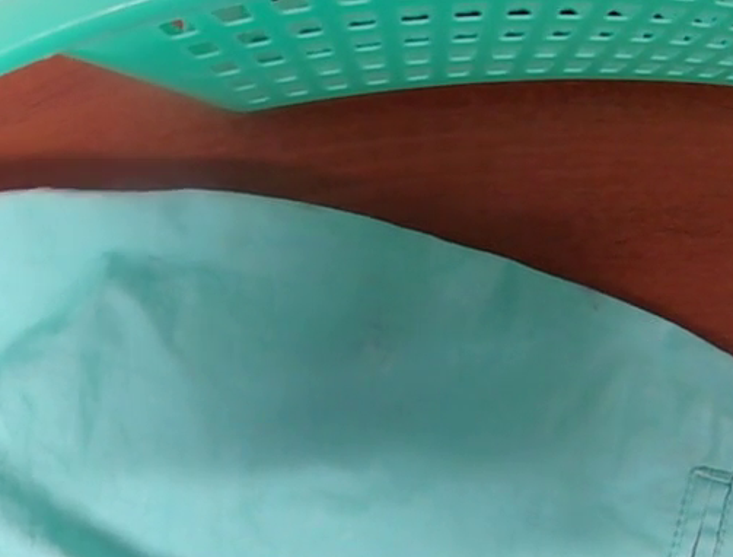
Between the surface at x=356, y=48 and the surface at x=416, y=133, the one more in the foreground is the surface at x=356, y=48.
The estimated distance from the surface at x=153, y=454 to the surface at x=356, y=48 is 4.3 inches.
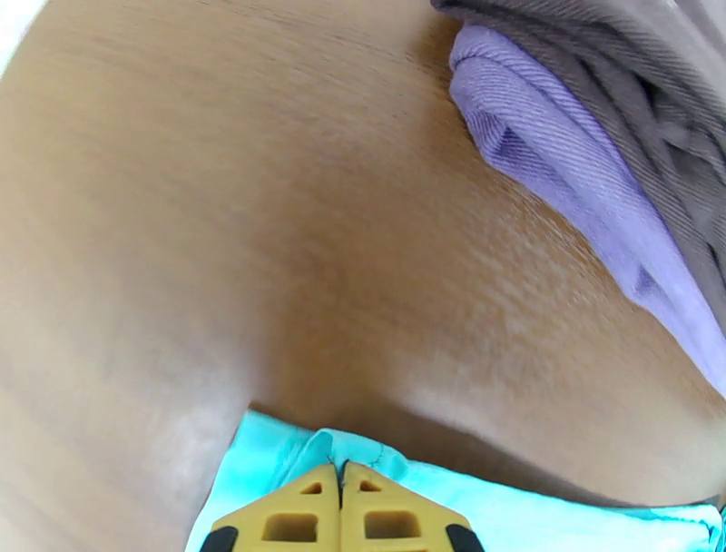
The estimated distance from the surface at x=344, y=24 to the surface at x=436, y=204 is 2.4 inches.
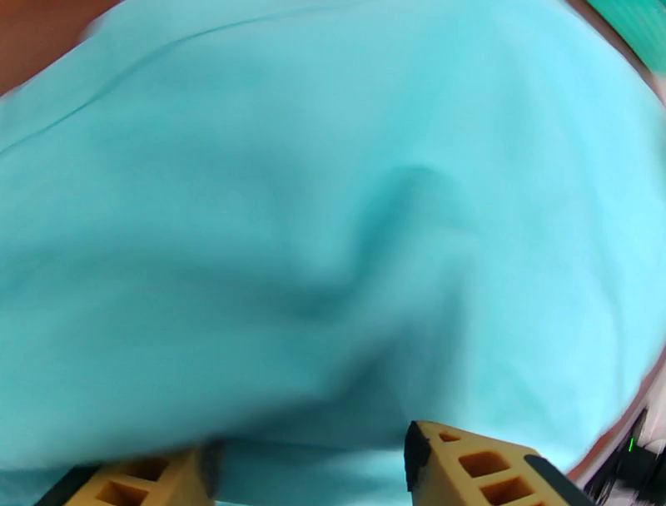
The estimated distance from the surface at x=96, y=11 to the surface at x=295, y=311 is 4.4 inches.
